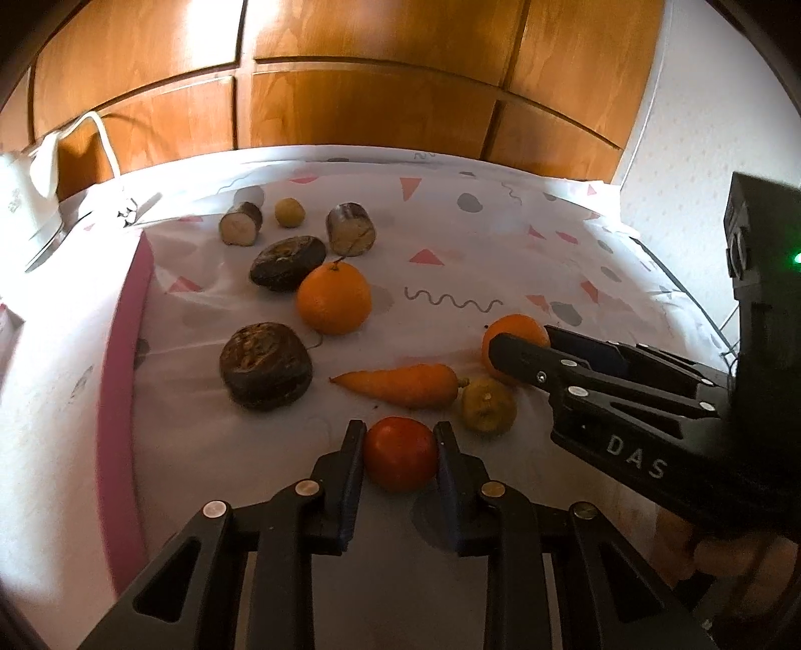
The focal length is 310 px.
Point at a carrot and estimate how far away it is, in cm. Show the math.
Pixel: (424, 384)
Opposite edges: (348, 389), (466, 384)
Size in pixels = √((466 - 348)² + (389 - 384)²) = 118 px
Real size ≈ 5.6 cm
Depth = focal length · real size / size in pixels = 310 · 5.6 / 118 = 14.7 cm
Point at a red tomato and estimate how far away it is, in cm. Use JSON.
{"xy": [399, 445], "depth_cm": 10.3}
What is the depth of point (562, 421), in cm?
8.6
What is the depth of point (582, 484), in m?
0.124
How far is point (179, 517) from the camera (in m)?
0.084
